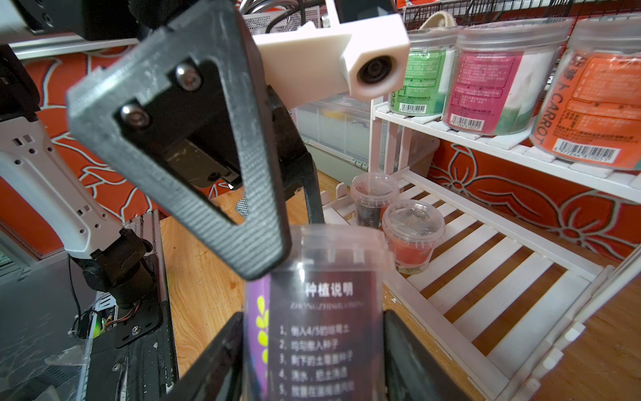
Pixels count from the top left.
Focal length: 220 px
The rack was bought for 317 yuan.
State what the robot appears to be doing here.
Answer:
The robot seems to be holding a labelled plastic jar near a white rack, perhaps to place it there or take it away.
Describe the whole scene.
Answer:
A gripper holds a clear plastic jar with a purple label and white Chinese text above a wooden surface. To the right, a white slatted rack holds larger jars with green, pink and orange labels on top, with two small clear cups lower down. Part of a robot arm is visible on the left, and the background has a red-orange pattern with pale floral outlines.
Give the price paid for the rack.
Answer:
317 yuan
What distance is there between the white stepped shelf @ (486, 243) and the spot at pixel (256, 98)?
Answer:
15 inches
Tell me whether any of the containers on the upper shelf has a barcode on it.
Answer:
Yes, the containers on the upper shelf have barcodes on their labels.
